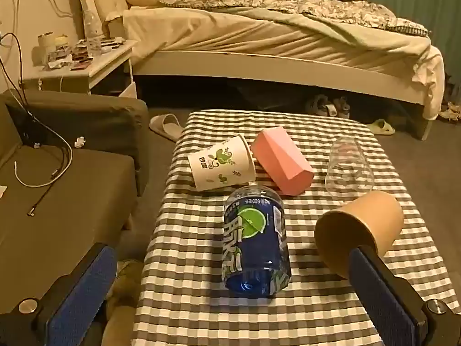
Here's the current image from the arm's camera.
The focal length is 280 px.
Switching sharp focus from the pink faceted cup at pixel 280,160 to the brown paper cup at pixel 367,223, should the focus distance move nearer or farther? Answer: nearer
If this photo were rotated 180 degrees, would the brown paper cup at pixel 367,223 end up to the right or left of the pink faceted cup at pixel 280,160? Answer: left
From the camera's view, does putting your hand on the right side of the white printed paper cup at pixel 222,163 and pushing move the white printed paper cup at pixel 222,163 toward the brown paper cup at pixel 367,223? Answer: no
